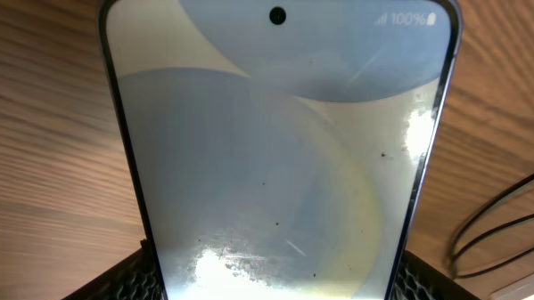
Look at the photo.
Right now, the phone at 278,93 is 6 cm from the gripper tips.
